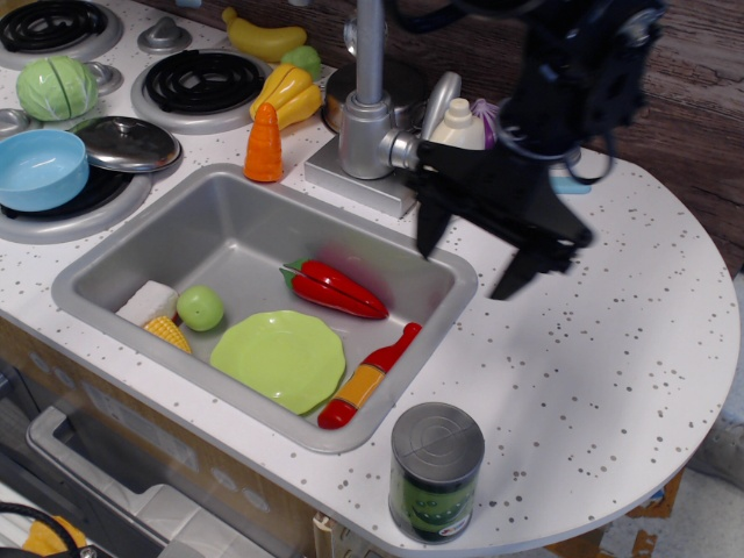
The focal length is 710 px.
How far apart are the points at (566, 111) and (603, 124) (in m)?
0.024
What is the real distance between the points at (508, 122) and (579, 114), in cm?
4.0
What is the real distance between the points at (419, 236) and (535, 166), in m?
0.094
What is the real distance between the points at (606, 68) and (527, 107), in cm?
4.4
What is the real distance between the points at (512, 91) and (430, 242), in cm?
11.5
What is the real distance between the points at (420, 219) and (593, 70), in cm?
14.2
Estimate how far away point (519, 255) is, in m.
0.373
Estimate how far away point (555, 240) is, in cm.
36.9
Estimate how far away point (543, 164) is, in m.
0.324
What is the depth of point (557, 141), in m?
0.323
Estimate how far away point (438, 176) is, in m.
0.381
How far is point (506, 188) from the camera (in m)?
0.350
